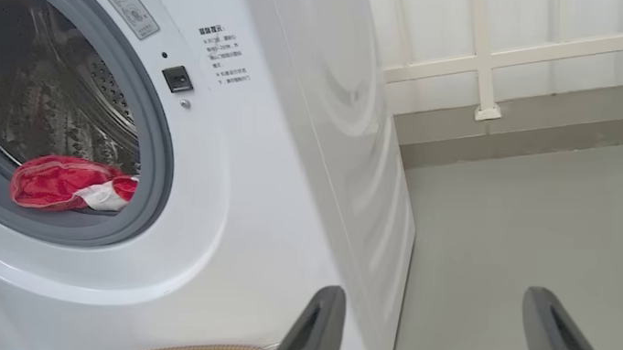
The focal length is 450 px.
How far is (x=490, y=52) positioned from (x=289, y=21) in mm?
813

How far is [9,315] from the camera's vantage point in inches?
26.91

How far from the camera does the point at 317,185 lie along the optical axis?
46.5 cm

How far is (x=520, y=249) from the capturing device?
761 millimetres

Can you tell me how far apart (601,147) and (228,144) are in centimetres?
93.7

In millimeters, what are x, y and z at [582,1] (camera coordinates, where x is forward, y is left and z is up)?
(1056, -672, 445)

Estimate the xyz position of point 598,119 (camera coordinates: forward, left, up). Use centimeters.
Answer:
(99.8, -69.6, 14.5)

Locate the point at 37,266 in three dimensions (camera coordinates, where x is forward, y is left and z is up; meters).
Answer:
(0.640, 0.337, -0.118)

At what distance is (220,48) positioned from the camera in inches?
16.03

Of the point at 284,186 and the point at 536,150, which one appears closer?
the point at 284,186

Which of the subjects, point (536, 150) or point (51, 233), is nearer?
point (51, 233)

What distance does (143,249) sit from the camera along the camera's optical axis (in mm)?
577

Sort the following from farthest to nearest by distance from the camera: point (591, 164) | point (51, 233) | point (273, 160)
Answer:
point (591, 164) → point (51, 233) → point (273, 160)

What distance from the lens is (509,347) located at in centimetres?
57.5

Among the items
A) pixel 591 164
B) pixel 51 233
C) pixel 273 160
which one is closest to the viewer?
pixel 273 160

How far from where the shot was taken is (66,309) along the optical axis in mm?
641

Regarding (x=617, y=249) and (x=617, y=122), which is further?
(x=617, y=122)

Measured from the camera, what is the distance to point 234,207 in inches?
19.01

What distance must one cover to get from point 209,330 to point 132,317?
100 millimetres

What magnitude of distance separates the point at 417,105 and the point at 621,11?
57.9 centimetres

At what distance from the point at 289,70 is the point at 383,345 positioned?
0.384 meters

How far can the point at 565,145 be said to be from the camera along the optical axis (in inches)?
40.65

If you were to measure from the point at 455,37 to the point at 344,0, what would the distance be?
0.667 metres
